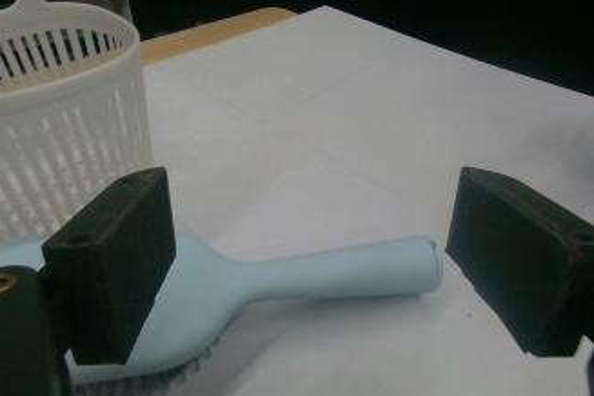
> What sign is the basket located at 28,131's horizontal offset from centre if leftward counts as positive, positive or negative? Return JSON.
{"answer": "positive"}
> If the basket located at 28,131 were dragged vertically to the bottom of the photo, would the bottom-left quarter contain it? Return JSON.
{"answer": "yes"}
